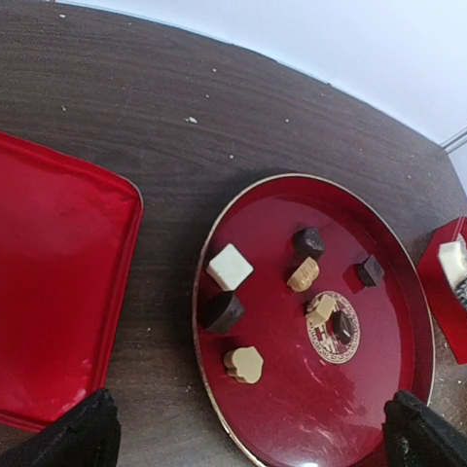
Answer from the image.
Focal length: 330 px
**Question:** In the camera view, is neither 'the gripper is right of the red lid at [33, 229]' nor 'the red lid is left of the gripper' false?
**Answer:** Yes.

**Question:** A tray lid slides in from the camera's right side. Which is hidden last: the white cube at [228, 268] or the red lid?
**Answer:** The red lid.

